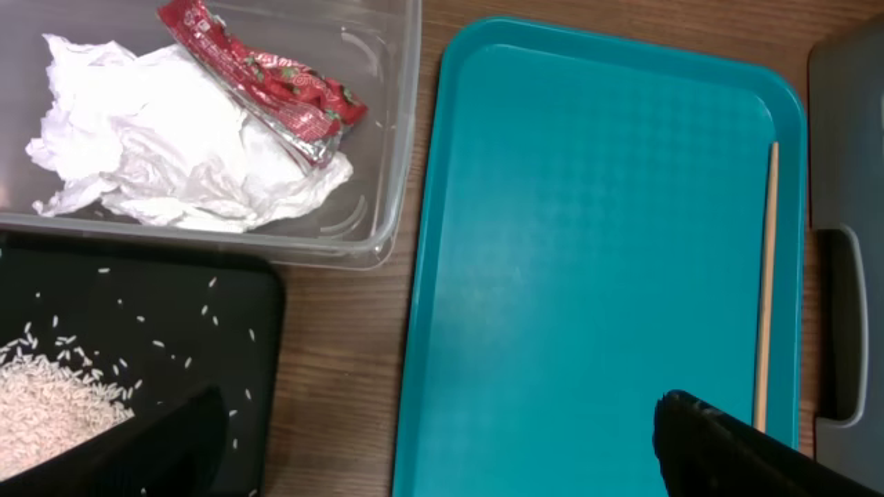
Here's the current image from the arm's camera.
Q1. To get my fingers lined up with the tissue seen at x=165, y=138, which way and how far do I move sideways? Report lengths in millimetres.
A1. Roughly 176 millimetres to the left.

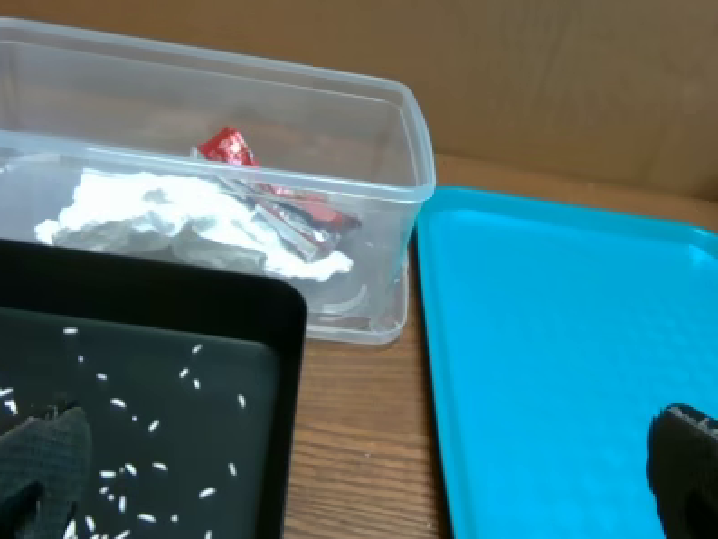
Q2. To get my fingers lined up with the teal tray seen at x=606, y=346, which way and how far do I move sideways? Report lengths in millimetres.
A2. Roughly 158 millimetres to the right.

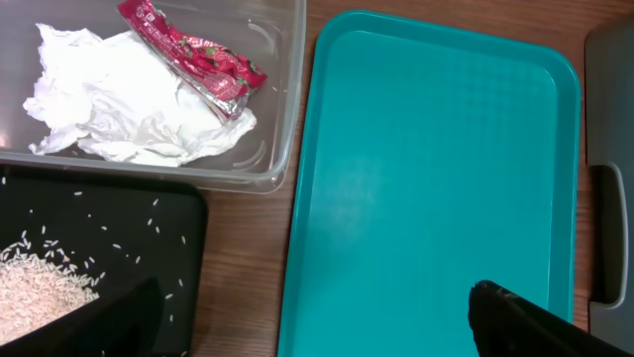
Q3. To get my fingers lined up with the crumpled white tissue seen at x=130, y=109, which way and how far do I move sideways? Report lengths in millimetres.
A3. Roughly 165 millimetres to the left.

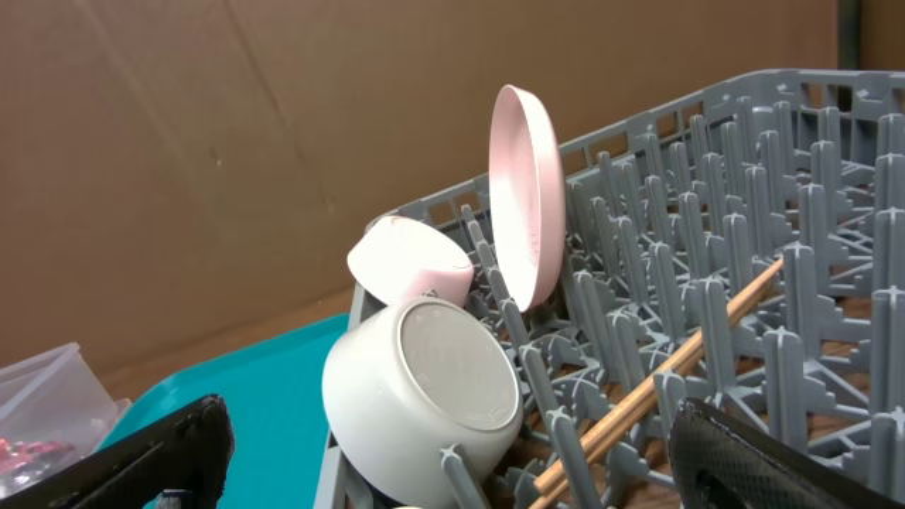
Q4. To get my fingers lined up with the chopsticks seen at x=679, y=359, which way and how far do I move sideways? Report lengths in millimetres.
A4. Roughly 133 millimetres to the right.

